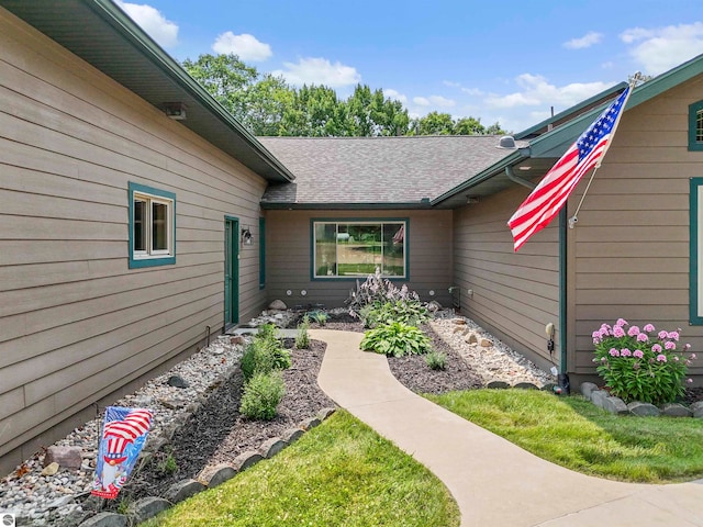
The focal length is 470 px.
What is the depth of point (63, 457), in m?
3.314
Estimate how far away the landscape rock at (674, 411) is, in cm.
442.6
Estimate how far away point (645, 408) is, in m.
4.430
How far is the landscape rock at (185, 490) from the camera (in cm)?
287.1
